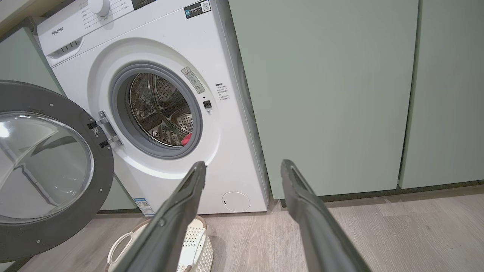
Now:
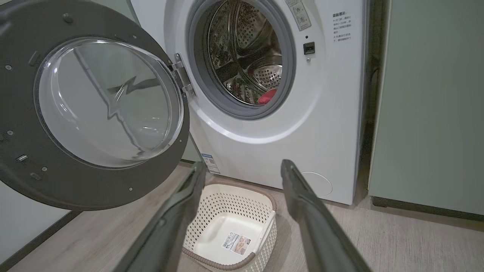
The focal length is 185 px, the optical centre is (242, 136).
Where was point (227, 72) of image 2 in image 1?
[152, 122]
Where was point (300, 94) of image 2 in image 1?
[209, 134]
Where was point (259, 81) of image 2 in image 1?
[183, 126]
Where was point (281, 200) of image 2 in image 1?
[215, 223]
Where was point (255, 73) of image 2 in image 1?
[178, 120]
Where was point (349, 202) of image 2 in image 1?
[265, 209]
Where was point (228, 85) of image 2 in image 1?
[154, 132]
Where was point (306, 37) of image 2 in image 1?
[203, 97]
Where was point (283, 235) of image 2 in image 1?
[219, 252]
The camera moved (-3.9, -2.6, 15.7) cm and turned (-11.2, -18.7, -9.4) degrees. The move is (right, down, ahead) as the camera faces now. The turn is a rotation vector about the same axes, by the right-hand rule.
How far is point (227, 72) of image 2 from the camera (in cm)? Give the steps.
In image 1: (152, 122)
Lens distortion: small
Corrected for the turn = (152, 122) rotated by (11.2, 18.7, 9.4) degrees = (222, 78)
Disparity in y = 78 − 72 = 6 px, too small to triangulate
Depth by eye ≈ 77.8 cm
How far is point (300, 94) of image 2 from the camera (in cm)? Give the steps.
In image 1: (209, 134)
Lens distortion: small
Corrected for the turn = (209, 134) rotated by (11.2, 18.7, 9.4) degrees = (274, 97)
Disparity in x = 274 − 300 = -26 px
Pixels from centre = 274 − 242 = 32 px
Depth = (focal length × move right − pixels from centre × move ahead) ÷ disparity = (185 × (-3.9) − 32 × 15.7) ÷ (-26) = (-721.5 − 502.4) ÷ (-26) = -1223.9 ÷ (-26) = 47.1 cm
